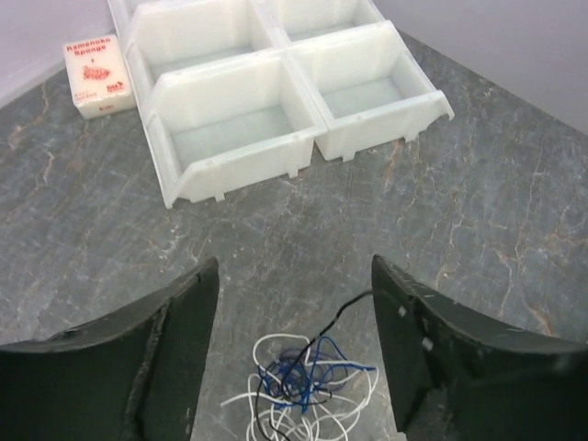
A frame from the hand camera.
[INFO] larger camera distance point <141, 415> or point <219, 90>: Point <219, 90>.
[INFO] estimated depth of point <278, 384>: 33.7 cm.
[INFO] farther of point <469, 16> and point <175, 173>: Point <469, 16>.
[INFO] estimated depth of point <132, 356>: 7.2 cm.
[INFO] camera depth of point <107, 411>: 6.4 cm.
